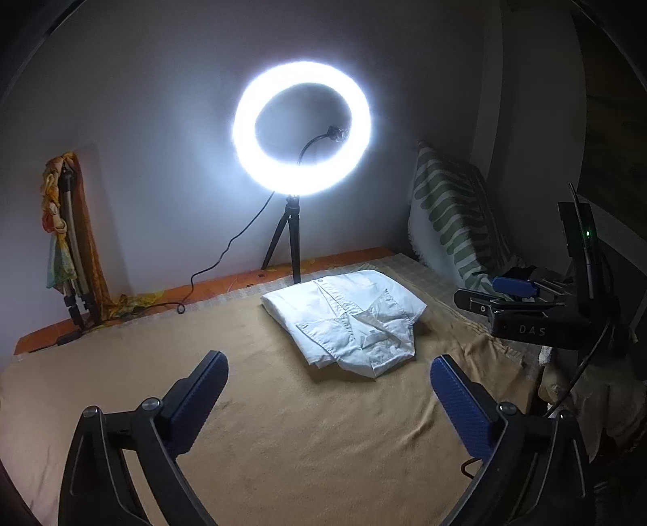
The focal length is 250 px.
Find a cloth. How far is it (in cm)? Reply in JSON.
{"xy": [354, 320], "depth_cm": 43.2}
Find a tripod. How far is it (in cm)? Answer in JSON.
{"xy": [290, 216], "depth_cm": 52.9}
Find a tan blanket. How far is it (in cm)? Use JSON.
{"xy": [297, 442], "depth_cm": 24.5}
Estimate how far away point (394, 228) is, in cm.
85.5
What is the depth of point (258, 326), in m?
0.41
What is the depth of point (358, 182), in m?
0.65
